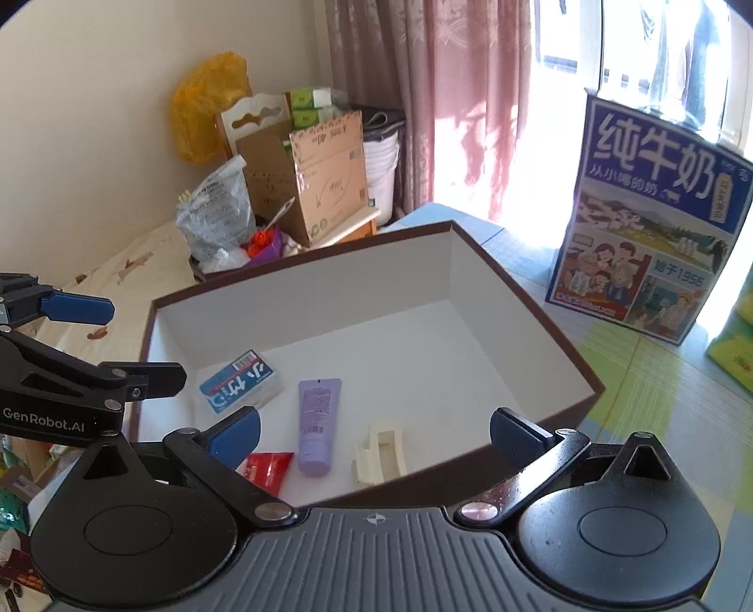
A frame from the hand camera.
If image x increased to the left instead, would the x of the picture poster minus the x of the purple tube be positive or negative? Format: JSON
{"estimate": "negative"}
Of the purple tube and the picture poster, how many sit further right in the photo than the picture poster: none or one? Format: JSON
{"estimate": "none"}
